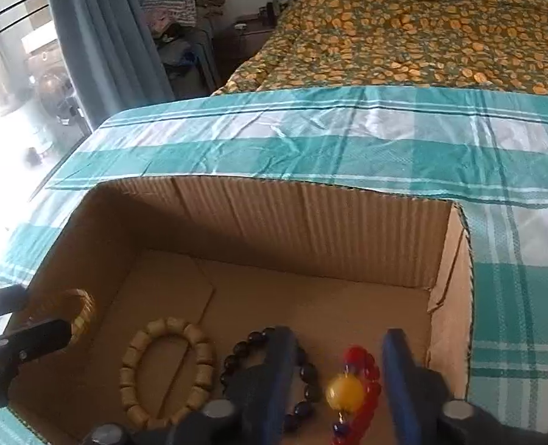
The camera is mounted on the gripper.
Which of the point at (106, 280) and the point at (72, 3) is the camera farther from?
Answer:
The point at (72, 3).
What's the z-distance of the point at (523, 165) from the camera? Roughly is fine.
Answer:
336 millimetres.
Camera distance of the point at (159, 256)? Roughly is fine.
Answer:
348 millimetres.
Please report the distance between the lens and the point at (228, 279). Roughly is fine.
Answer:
312 millimetres.
